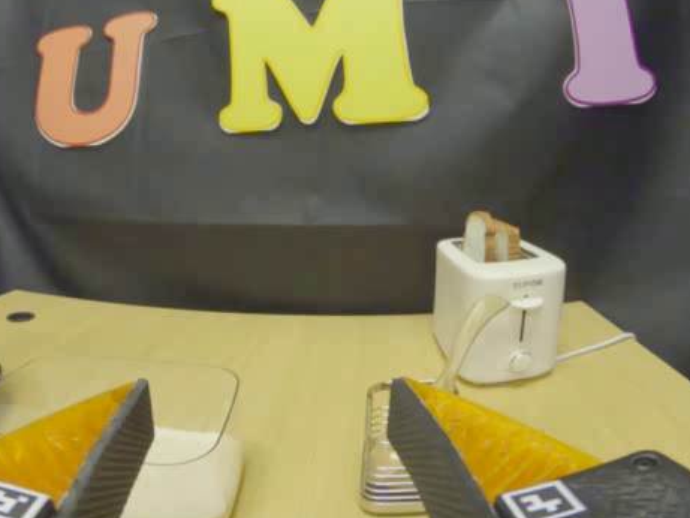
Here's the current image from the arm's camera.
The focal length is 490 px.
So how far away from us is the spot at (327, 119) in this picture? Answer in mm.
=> I'd estimate 770 mm.
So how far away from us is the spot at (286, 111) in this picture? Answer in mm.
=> I'd estimate 783 mm.
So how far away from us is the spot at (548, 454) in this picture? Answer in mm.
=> I'd estimate 99 mm.
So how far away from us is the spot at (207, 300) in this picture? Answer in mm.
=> I'd estimate 891 mm.
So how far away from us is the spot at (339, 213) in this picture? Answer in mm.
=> I'd estimate 794 mm.
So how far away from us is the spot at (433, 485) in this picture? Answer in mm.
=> I'd estimate 105 mm.
